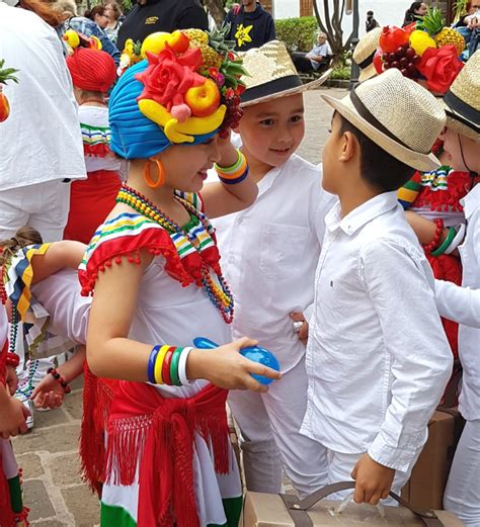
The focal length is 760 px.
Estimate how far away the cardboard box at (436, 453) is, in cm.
273.0
